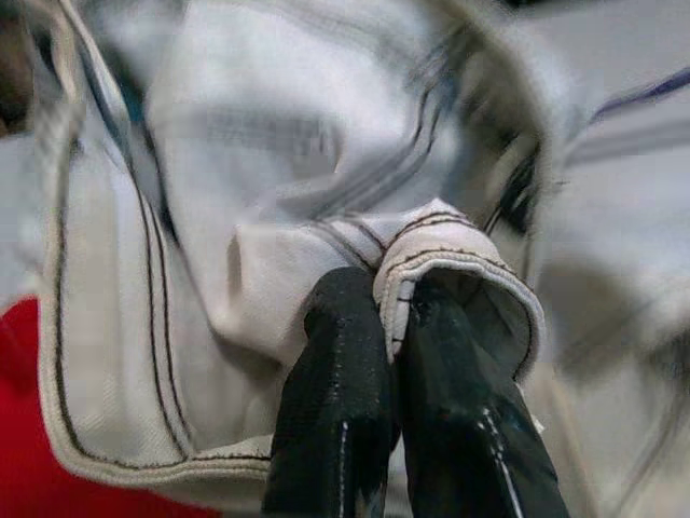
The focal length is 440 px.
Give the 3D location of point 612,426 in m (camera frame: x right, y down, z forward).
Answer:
(0.099, 0.062, 0.162)

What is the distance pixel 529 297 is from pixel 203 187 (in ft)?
0.29

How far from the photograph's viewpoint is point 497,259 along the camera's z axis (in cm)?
8.9

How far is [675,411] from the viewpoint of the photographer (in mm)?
163

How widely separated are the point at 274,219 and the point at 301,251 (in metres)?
0.02

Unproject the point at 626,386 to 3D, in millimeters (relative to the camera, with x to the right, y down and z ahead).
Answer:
(111, 50, 172)

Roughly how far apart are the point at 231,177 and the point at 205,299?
3.7 centimetres

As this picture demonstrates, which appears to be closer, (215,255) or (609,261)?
(215,255)

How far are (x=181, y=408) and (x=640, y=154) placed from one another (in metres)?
0.30

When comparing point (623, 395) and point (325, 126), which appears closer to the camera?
point (325, 126)

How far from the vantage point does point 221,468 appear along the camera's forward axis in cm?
8.3

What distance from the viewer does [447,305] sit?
75 millimetres

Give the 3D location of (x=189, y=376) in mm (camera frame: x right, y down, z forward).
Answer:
(-38, 28, 106)

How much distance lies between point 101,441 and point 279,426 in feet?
0.16

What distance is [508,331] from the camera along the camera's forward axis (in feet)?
0.28

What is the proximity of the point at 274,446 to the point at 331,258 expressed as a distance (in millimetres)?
49

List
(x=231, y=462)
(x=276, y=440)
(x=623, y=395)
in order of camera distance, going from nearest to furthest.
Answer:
1. (x=276, y=440)
2. (x=231, y=462)
3. (x=623, y=395)

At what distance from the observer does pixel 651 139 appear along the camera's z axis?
28.4cm

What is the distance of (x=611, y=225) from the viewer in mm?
232

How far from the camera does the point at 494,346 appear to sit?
0.08 m

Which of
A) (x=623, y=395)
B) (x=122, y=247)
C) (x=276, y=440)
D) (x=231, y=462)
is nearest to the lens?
(x=276, y=440)

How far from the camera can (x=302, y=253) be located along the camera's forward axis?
10.3 centimetres

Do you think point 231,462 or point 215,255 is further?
point 215,255
